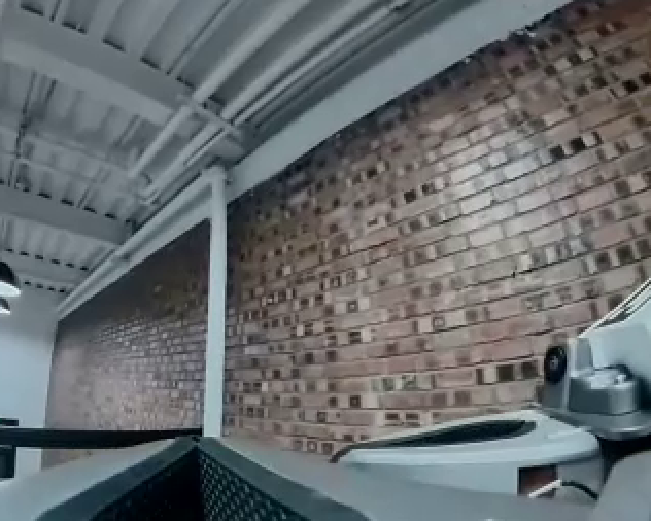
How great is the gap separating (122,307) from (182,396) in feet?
4.892

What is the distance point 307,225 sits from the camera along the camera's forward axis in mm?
1517

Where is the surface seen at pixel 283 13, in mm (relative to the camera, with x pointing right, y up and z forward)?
(-89, 1011, 1133)

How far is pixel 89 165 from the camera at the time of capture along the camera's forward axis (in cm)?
205.5

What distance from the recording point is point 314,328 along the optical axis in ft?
4.393

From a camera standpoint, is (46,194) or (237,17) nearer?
(237,17)

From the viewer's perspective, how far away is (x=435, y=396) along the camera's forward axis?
1.006 m

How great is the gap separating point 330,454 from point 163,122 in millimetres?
1876

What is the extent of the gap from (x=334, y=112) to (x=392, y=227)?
2.397 ft

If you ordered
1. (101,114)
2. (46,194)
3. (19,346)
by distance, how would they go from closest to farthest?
(101,114), (46,194), (19,346)

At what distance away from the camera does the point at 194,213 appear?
7.109 ft

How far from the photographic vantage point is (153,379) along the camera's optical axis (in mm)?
1926

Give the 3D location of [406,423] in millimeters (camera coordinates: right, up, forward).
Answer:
(299, -526, 1021)

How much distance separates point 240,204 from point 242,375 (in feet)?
3.369

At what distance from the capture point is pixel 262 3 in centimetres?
138.7

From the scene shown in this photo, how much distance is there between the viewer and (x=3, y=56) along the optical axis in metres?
0.820

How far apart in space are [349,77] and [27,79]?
1941 millimetres

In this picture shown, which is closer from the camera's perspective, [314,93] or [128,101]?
[128,101]

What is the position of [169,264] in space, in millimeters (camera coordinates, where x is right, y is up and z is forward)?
(-1184, -18, 2210)

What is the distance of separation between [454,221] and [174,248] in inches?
76.62

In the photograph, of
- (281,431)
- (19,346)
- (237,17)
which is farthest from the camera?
(19,346)

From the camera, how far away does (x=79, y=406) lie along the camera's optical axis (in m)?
2.724

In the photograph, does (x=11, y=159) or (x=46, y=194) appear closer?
(x=11, y=159)
